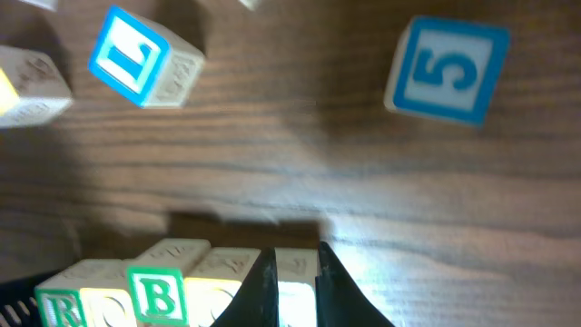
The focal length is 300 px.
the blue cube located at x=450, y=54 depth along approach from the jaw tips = 0.029 meters.
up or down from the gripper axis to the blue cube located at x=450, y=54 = Up.
